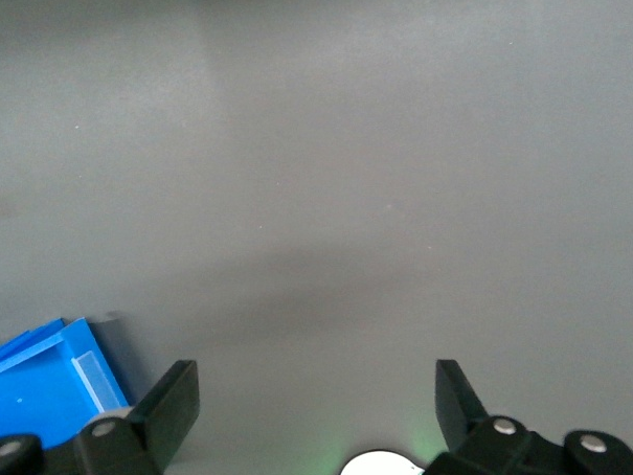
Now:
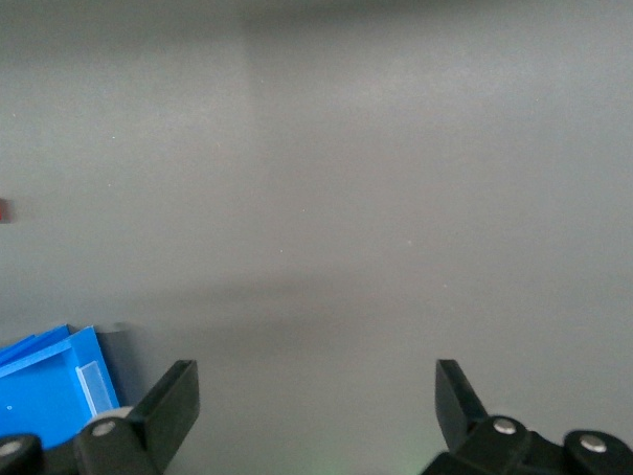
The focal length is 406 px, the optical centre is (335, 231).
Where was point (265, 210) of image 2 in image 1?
[239, 187]
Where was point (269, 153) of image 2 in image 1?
[236, 127]
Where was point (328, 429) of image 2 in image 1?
[326, 397]
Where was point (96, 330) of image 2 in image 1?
[88, 320]
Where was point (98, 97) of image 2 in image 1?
[55, 86]
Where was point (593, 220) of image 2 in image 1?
[578, 166]
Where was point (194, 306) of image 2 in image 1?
[180, 289]
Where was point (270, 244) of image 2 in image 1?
[248, 220]
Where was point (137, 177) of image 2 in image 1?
[106, 165]
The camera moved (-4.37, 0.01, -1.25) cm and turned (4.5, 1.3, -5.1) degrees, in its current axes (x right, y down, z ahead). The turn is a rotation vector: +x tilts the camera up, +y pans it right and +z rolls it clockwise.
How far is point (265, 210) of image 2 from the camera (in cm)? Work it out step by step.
Match in image 1: (239, 187)
Lens distortion: small
Without the rotation = (239, 187) rotated by (-4.5, -1.3, 5.1) degrees = (233, 210)
Parallax in x = 233 - 265 = -32 px
Pixels from centre = 233 - 335 = -102 px
Depth = (focal length * move right - pixels from centre * move ahead) / parallax = (406 * (-4.37) - (-102) * (-1.25)) / (-32) = (-1774.22 - 127.5) / (-32) = -1901.72 / (-32) = 59.4 cm
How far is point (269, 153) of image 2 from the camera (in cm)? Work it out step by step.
Match in image 1: (236, 127)
Lens distortion: small
Without the rotation = (236, 127) rotated by (-4.5, -1.3, 5.1) degrees = (236, 151)
Parallax in x = 236 - 269 = -33 px
Pixels from centre = 236 - 335 = -99 px
Depth = (focal length * move right - pixels from centre * move ahead) / parallax = (406 * (-4.37) - (-99) * (-1.25)) / (-33) = (-1774.22 - 123.75) / (-33) = -1897.97 / (-33) = 57.5 cm
